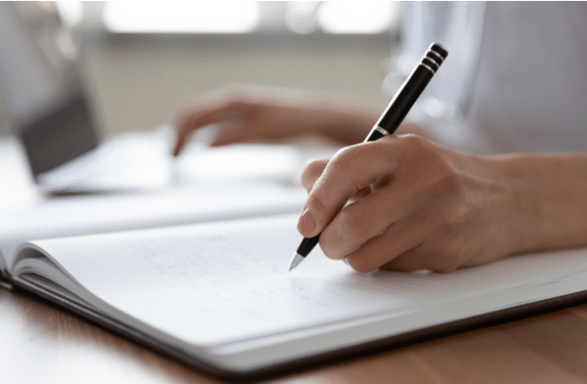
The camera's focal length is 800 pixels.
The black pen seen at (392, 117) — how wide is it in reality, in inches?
0.4
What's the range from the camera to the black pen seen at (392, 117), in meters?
0.393
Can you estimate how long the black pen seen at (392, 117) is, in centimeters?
13.3
